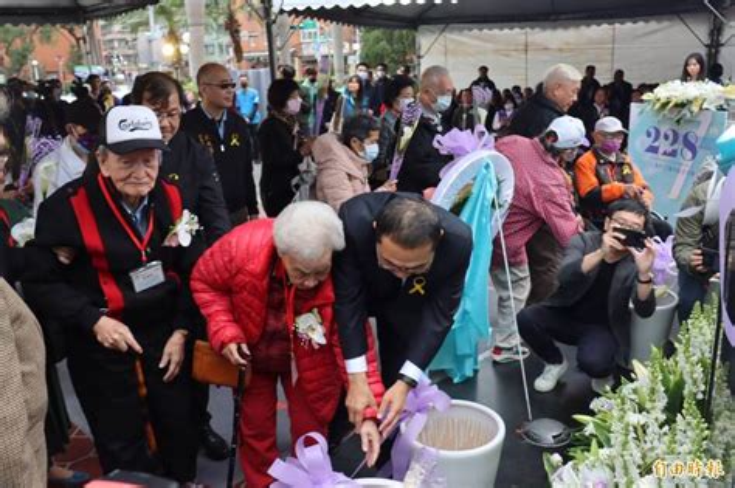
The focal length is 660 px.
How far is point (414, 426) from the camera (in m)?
2.094
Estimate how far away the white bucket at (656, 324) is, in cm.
338.5
